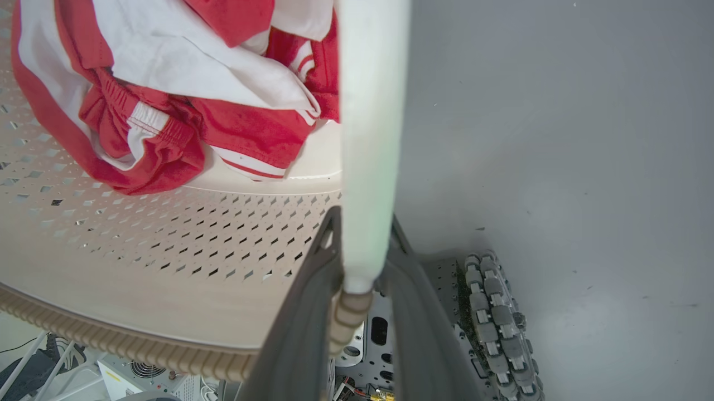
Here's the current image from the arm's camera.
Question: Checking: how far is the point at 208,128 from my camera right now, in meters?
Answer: About 0.213 meters.

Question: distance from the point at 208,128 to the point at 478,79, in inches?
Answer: About 13.9 inches.

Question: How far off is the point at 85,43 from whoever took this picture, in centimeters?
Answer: About 17.8 centimeters.

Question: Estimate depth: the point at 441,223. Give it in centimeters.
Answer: About 50.8 centimeters.

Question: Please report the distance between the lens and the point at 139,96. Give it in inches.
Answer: About 7.7 inches.

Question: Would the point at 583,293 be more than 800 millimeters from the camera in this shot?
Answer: No.

